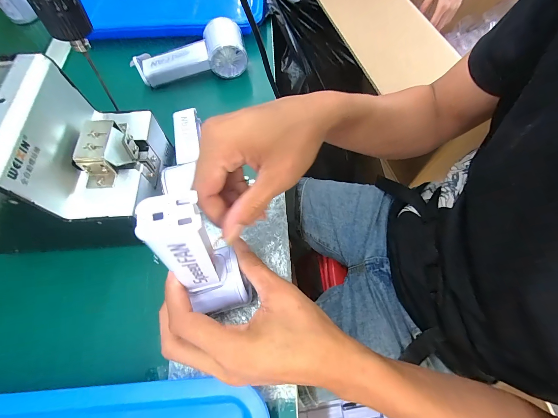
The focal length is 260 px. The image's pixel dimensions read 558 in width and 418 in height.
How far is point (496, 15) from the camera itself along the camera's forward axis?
2.245ft

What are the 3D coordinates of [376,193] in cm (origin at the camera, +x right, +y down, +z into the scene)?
(19.6, -3.1, 51.8)

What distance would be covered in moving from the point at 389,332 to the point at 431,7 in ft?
2.373

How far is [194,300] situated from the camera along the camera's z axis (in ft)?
0.734

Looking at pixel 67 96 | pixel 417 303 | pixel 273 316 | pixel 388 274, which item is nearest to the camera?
pixel 273 316

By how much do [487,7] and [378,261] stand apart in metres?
0.819

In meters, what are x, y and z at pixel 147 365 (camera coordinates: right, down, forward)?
(-0.126, 0.150, 0.247)

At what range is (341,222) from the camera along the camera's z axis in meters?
0.517

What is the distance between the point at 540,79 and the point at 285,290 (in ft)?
0.887

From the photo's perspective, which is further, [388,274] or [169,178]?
[388,274]

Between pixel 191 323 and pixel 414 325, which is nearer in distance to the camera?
pixel 191 323

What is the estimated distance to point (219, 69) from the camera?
0.385m

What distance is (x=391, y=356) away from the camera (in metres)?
0.384

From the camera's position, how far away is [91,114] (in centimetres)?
26.9

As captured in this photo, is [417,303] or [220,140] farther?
[417,303]

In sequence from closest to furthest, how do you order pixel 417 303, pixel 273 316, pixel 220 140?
pixel 220 140, pixel 273 316, pixel 417 303

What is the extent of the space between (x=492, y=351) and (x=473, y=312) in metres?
0.043

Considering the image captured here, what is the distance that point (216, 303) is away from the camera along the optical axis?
0.227 metres

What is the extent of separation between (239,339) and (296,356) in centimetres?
4.3

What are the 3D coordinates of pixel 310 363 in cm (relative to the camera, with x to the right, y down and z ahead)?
(2.3, 11.2, 18.8)

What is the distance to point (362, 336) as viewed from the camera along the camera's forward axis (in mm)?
395

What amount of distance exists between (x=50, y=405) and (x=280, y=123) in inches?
11.32

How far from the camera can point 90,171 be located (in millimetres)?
234
